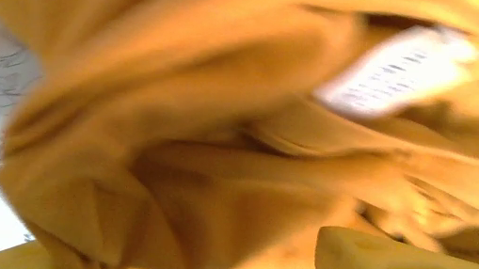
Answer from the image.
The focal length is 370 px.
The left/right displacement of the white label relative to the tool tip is 0.060 m right.
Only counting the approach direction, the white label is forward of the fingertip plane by 0.029 m.
